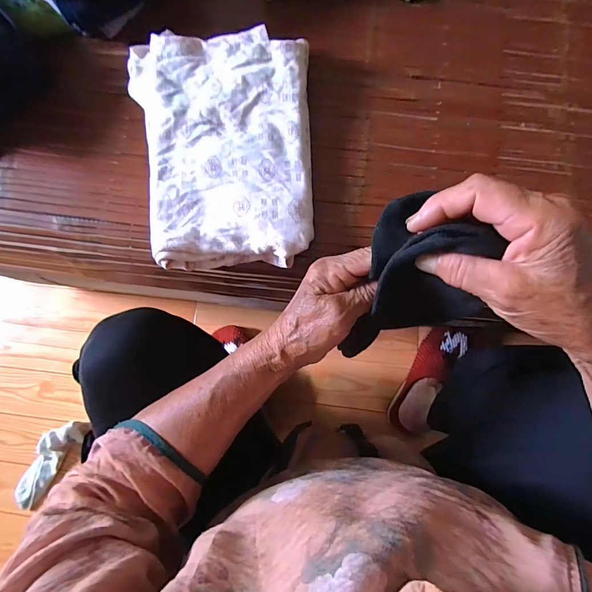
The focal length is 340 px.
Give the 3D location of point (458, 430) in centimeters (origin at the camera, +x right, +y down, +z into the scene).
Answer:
(20.9, 17.3, 44.2)

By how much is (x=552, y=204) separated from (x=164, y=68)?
389 millimetres

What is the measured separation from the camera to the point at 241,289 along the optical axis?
44.1 cm

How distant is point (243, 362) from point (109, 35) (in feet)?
1.46

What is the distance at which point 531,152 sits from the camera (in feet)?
1.24

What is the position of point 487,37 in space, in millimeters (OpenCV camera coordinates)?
(224, -302, 403)

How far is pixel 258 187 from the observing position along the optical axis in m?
0.35

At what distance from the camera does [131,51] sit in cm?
38.9

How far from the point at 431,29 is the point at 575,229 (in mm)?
373

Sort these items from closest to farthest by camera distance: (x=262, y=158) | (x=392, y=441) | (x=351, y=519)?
(x=351, y=519) → (x=262, y=158) → (x=392, y=441)

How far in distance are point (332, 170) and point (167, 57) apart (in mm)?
213

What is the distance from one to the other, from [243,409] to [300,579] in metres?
0.12

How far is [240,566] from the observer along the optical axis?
21.6 cm

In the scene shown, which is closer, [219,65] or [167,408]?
[167,408]

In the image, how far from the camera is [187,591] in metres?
0.19

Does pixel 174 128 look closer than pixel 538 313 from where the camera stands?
No

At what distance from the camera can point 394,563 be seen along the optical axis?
0.20 metres

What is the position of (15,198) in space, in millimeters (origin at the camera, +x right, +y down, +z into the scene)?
(-328, -114, 401)

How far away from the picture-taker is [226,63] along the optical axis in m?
0.37

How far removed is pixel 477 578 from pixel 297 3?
576 mm

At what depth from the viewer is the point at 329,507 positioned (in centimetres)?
24.5

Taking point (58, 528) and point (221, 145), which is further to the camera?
point (221, 145)

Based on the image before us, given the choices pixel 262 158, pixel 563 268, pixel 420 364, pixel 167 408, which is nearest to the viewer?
pixel 563 268
